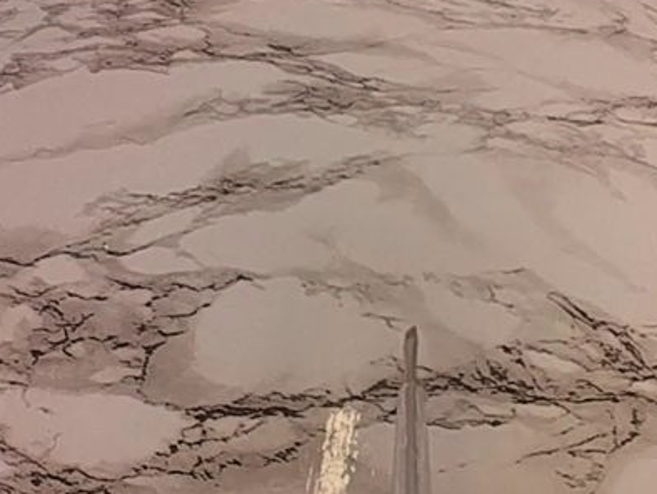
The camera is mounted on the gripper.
1. Figure out whether pixel x=247, y=327 or pixel x=217, y=146 is nearer the camera.
pixel x=247, y=327
2. How far is pixel x=314, y=176 from where the picture was taken?
22.9 centimeters
3. How far away does pixel x=154, y=414 sit from the point where this was shot?
16.3 centimeters
4. How far from the camera would you say pixel x=257, y=139 is?
24.4 centimeters
5. Estimate, in the real 3D scene, the distance from pixel x=184, y=124 to pixel x=154, y=414.
13.8 centimeters
6. How far is it from pixel x=217, y=146 over to pixel x=267, y=194?
3.9 centimeters
7. Pixel x=247, y=327 and pixel x=257, y=139: distance?
9.5 centimeters
8. Depth to pixel x=267, y=194, please.
22.3 centimeters
